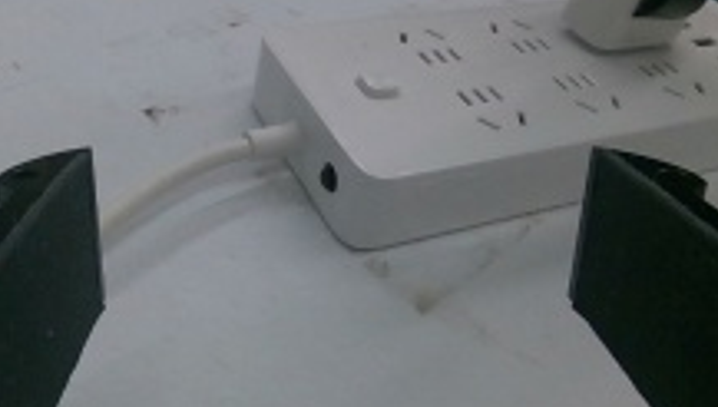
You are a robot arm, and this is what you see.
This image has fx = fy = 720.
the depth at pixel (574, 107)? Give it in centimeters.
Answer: 25.3 cm
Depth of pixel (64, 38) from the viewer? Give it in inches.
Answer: 10.9 in
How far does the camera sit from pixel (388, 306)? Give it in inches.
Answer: 8.2 in
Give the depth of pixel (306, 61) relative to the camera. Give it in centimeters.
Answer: 24.1 cm
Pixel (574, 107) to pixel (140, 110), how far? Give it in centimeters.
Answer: 15.1 cm
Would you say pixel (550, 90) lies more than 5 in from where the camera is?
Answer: Yes
